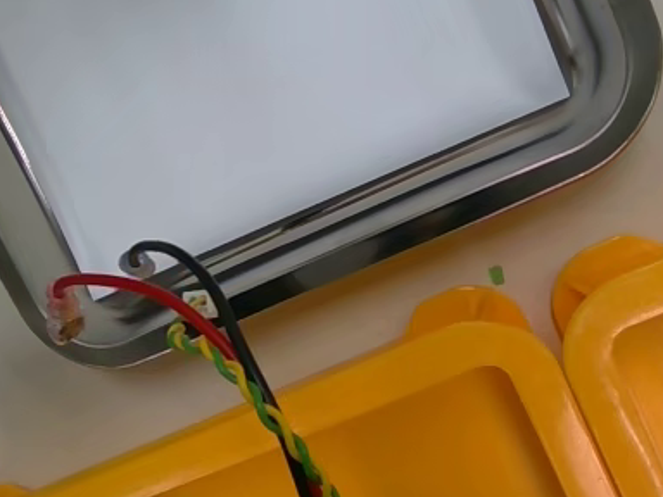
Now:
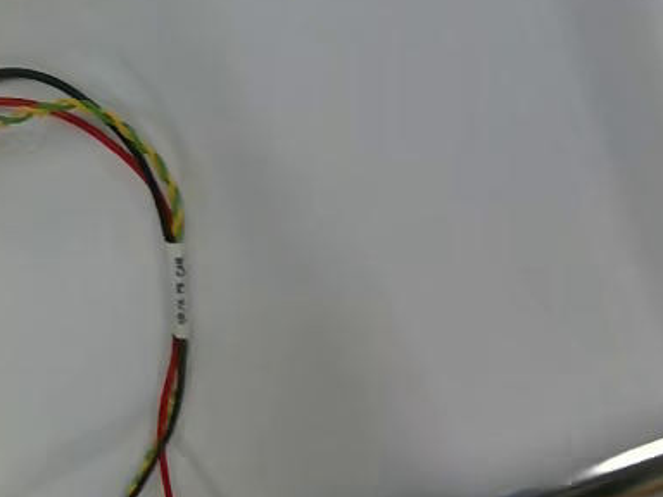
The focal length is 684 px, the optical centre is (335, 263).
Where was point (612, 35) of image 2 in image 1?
out of view
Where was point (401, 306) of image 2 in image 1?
[302, 24]
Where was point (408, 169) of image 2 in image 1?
out of view
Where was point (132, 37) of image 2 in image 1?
out of view
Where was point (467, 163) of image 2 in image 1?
out of view
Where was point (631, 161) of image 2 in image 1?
out of view
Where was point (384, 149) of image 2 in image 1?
out of view
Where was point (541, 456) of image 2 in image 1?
[408, 141]
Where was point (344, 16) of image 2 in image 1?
out of view
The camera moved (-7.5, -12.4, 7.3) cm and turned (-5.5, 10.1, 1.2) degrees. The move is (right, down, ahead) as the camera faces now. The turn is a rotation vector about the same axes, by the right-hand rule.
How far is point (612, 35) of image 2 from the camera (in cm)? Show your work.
Same point in image 1: out of view, so can't triangulate
Depth ≈ 14.9 cm
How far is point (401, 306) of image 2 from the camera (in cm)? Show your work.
Same point in image 1: (302, 24)
Lens distortion: small
Corrected for the turn = (302, 24) rotated by (5.5, -10.1, -1.2) degrees = (169, -58)
Parallax in y = -58 - 306 = -364 px
Pixels from centre = -58 - 263 = -321 px
Depth = (focal length · move down - pixels from centre · move ahead) / parallax = (684 · (-12.4) - (-321) · 7.3) / (-364) = (-8481.6 - (-2343.3)) / (-364) = -6138.3 / (-364) = 16.9 cm
